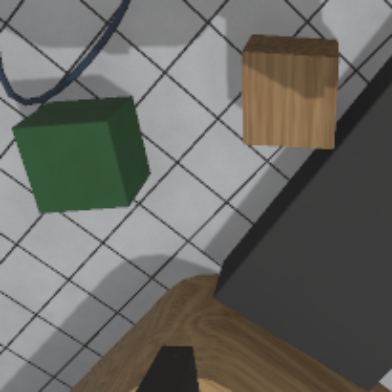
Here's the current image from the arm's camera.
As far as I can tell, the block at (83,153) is 304 mm from the camera.
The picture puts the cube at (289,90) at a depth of 274 mm.
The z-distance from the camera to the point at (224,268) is 347 mm.
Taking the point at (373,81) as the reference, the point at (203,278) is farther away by 68 mm.
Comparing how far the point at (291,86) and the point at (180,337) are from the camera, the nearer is the point at (291,86).
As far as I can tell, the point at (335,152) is 284 mm from the camera.
